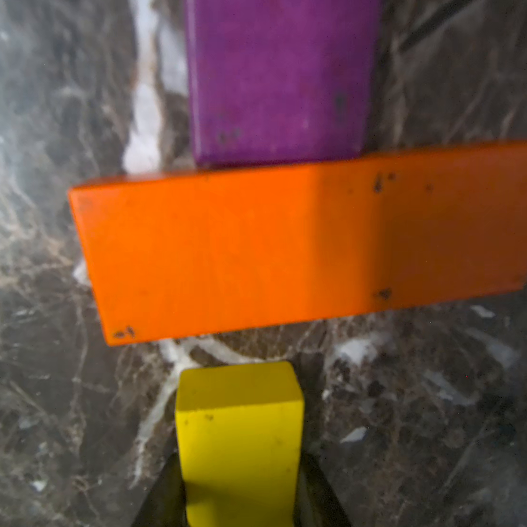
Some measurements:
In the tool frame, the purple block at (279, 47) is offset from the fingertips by 0.6 cm right, 9.6 cm up and 0.5 cm back.
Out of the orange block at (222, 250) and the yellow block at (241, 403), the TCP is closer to the yellow block.
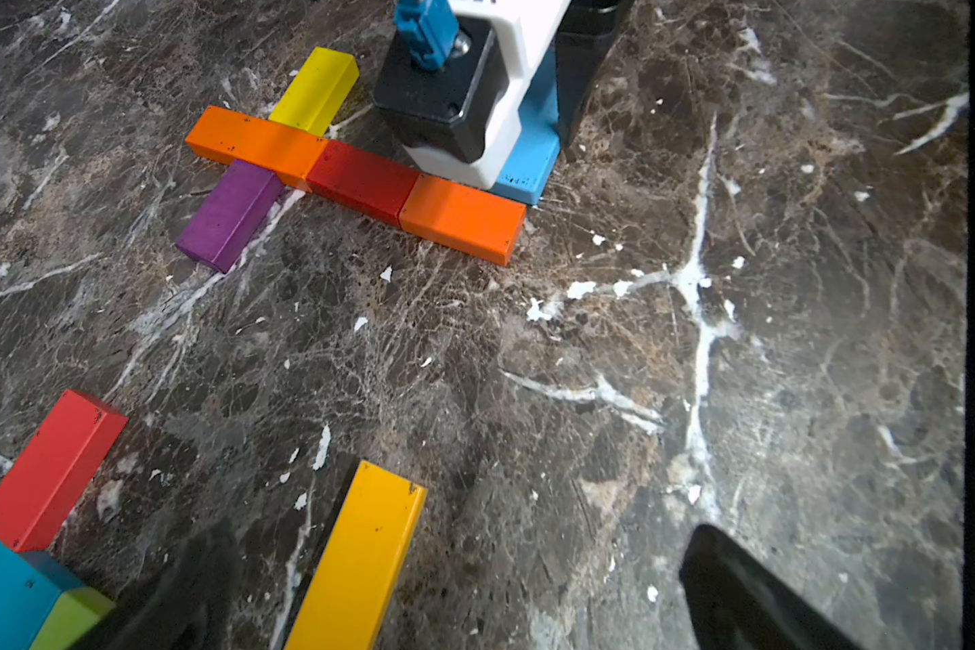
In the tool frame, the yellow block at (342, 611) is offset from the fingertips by 4.1 cm left, 9.1 cm down and 3.9 cm forward.
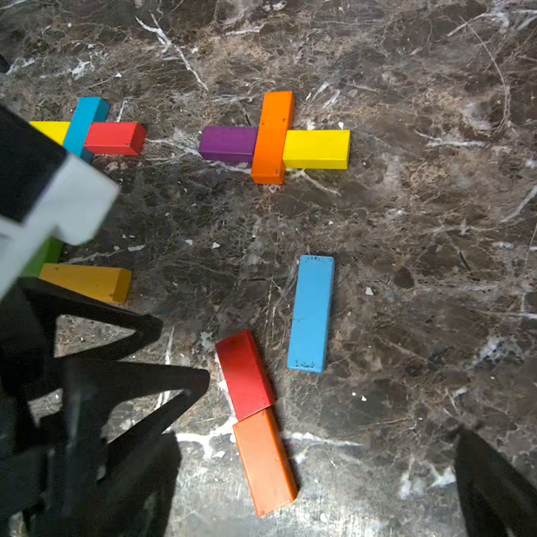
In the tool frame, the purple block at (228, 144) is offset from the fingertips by 8.5 cm left, 6.4 cm up and 25.5 cm forward.
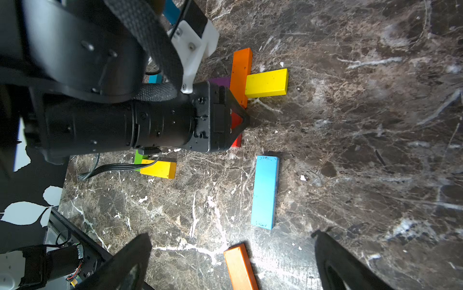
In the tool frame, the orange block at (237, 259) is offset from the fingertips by 0.9 cm right, 13.3 cm down and 7.1 cm forward.
